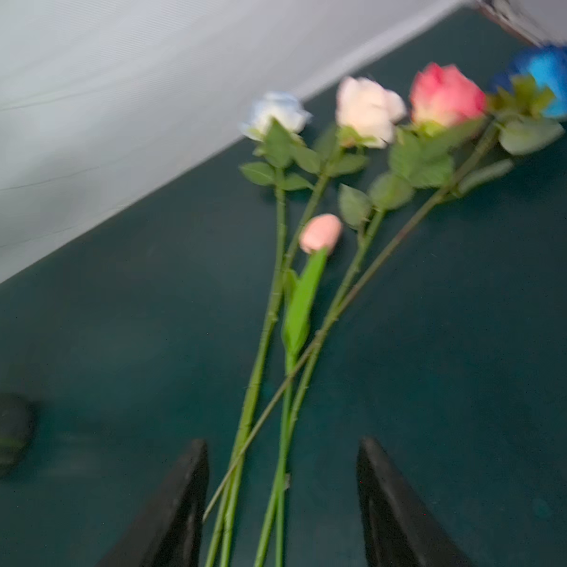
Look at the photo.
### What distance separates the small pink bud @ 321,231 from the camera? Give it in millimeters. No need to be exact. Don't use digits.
three hundred forty-three millimetres

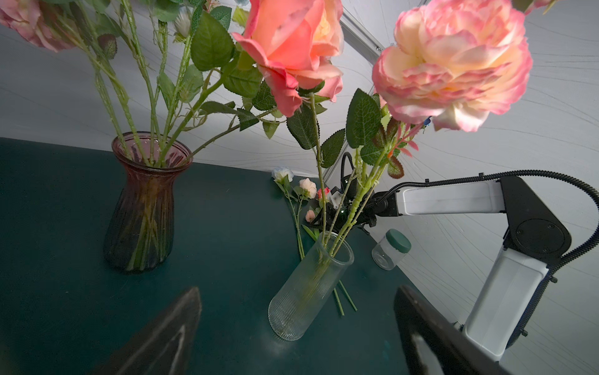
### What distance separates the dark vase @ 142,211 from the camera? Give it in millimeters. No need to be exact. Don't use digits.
three hundred twenty-four millimetres

